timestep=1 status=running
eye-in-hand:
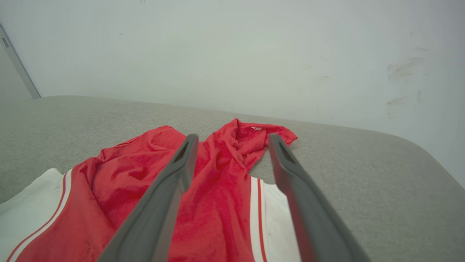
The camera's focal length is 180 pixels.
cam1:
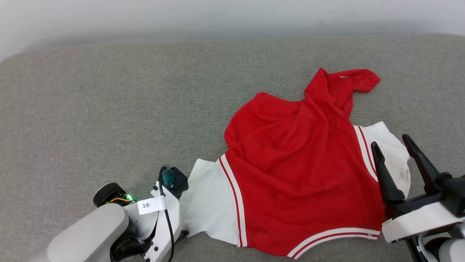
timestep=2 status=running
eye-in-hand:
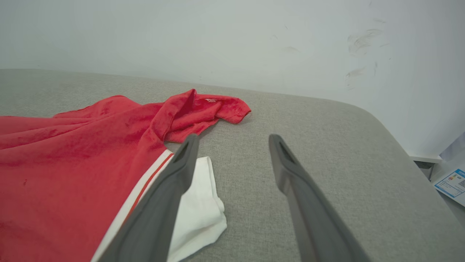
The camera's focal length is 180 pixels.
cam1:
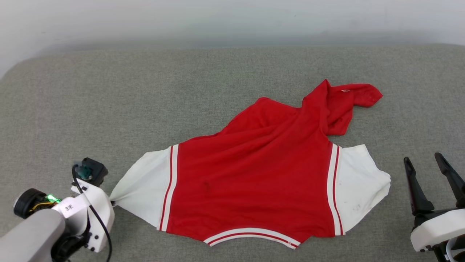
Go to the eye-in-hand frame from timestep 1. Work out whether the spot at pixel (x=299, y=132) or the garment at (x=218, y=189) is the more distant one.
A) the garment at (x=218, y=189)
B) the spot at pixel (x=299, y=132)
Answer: B
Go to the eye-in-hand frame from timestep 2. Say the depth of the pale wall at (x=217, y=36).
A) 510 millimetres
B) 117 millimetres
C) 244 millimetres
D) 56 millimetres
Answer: A
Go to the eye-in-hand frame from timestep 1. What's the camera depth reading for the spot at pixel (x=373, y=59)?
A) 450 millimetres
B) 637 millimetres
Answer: A
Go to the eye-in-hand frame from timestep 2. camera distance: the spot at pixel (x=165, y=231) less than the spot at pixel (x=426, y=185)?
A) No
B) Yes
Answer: B
